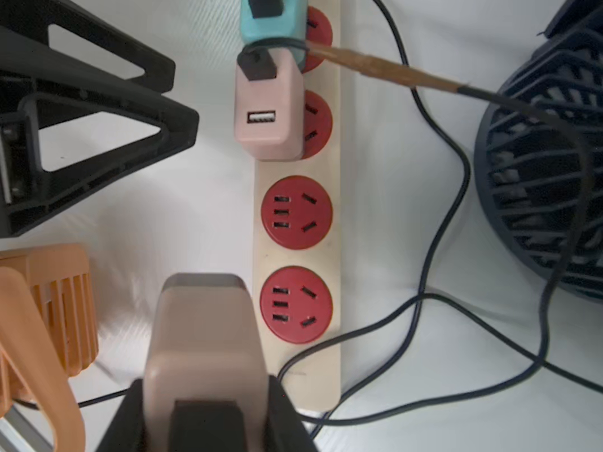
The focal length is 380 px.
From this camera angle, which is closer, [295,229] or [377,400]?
[295,229]

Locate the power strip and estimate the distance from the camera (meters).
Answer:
(297, 251), 0.212 meters

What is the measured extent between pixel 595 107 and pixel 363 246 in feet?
0.368

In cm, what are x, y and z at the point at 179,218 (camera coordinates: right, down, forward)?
(-8.2, -0.4, 24.4)

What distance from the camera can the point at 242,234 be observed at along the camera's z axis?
0.795 feet

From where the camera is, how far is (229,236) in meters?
0.243

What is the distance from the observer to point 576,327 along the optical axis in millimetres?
237

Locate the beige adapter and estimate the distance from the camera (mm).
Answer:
(204, 339), 82 mm

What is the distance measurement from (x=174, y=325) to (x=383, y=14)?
0.224m

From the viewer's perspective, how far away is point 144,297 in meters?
0.243

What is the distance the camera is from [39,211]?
12.0 cm

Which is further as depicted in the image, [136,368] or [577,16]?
[136,368]

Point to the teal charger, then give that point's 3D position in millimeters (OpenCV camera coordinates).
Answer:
[286,22], at (-7, -83, 162)

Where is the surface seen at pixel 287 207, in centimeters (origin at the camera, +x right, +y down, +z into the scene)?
(-0.9, -1.0, 21.2)

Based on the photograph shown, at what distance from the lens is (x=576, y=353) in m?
0.237

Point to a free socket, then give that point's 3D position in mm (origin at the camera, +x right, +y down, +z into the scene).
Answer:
[295,304], at (-5, 37, 209)

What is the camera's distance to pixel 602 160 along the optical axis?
0.190 metres

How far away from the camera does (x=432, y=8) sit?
9.51 inches

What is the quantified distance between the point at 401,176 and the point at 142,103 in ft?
0.518

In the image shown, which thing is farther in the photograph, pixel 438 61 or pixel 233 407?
pixel 438 61

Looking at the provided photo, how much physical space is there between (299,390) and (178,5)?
243 millimetres
